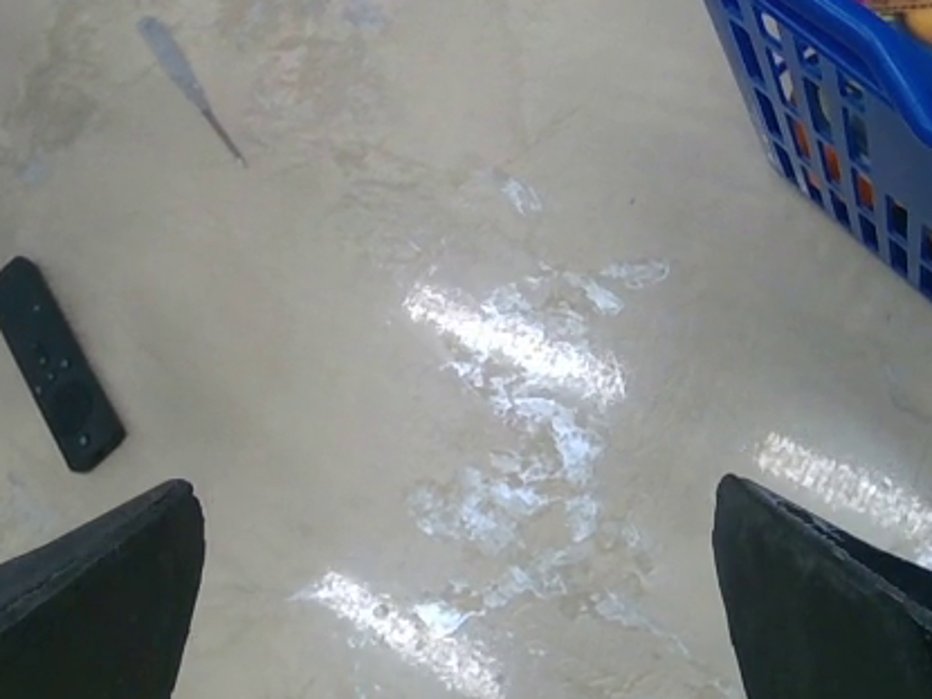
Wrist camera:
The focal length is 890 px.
Input: To get the remote out of the picture by the shortest sideways route, do I slide it right or left?
Output: left
Input: With the camera turning rightward, would whatever is at the centre of the current view leave the shot later or earlier than the remote?
Output: later
